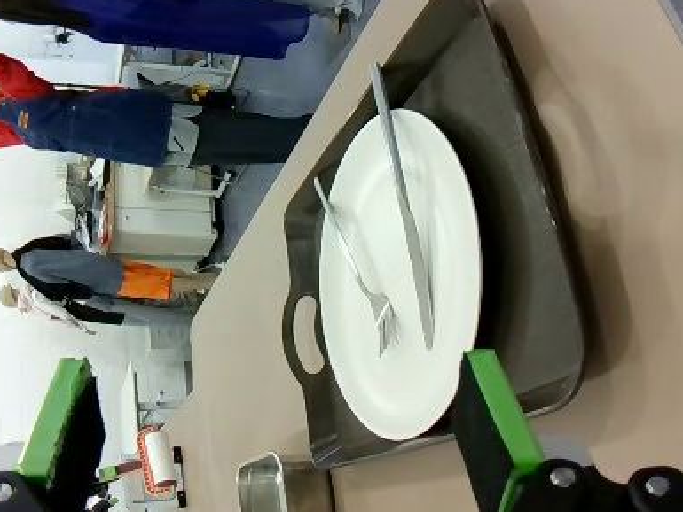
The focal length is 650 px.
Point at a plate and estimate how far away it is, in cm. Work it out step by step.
Pixel: (400, 390)
Opposite edges: (400, 110), (400, 440)
Span in the image = 440 - 110 = 330 px
Real span ~ 25.0 cm
Distance = focal length * real span / span in the image = 650 * 25.0 / 330 = 49.2 cm
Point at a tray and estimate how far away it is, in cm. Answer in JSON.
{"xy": [451, 71], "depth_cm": 45.4}
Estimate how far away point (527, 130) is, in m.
0.35
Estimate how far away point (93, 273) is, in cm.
426.7
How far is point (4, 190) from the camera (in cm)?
523.9
